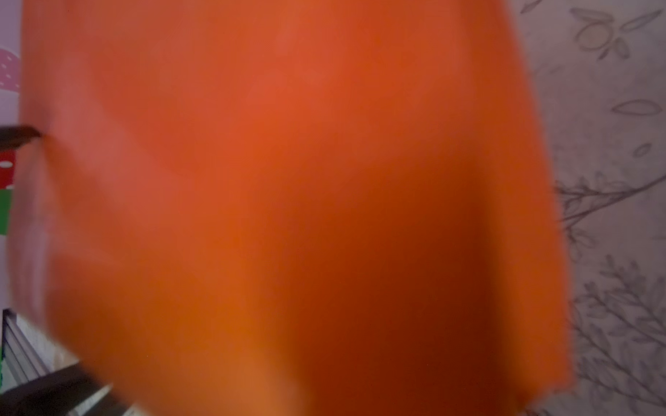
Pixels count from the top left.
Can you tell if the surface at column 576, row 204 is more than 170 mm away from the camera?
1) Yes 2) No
2
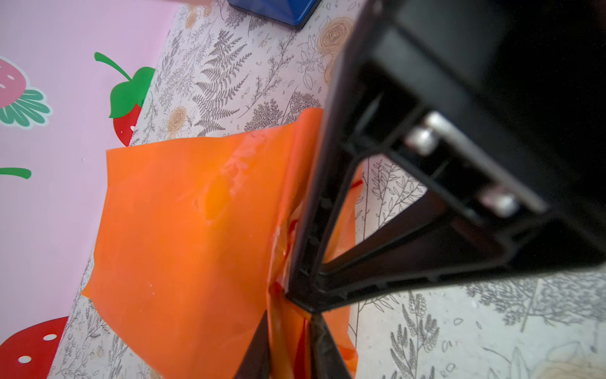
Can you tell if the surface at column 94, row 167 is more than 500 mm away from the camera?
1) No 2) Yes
1
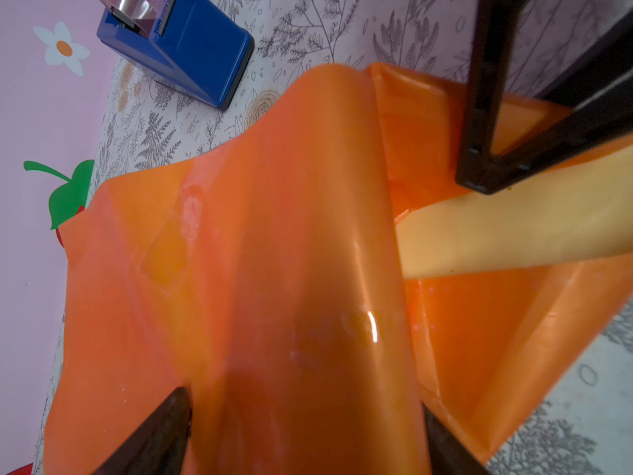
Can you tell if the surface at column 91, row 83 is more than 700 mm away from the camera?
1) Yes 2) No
2
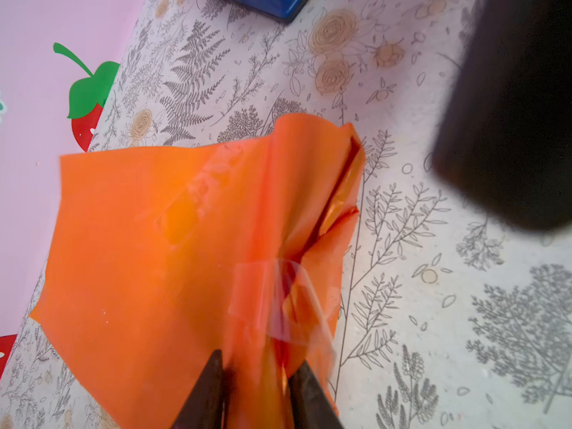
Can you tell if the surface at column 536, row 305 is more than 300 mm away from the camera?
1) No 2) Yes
1
